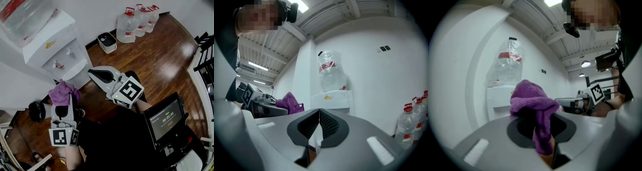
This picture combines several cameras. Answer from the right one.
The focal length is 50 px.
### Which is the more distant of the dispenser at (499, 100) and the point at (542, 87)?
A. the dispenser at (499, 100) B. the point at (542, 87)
B. the point at (542, 87)

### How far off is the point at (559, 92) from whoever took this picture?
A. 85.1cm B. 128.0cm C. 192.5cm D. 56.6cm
C. 192.5cm

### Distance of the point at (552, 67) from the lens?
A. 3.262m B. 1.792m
B. 1.792m

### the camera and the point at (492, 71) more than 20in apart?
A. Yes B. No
B. No

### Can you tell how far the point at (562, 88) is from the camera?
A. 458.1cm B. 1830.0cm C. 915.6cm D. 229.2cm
D. 229.2cm

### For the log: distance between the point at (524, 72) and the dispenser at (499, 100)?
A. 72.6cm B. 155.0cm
A. 72.6cm

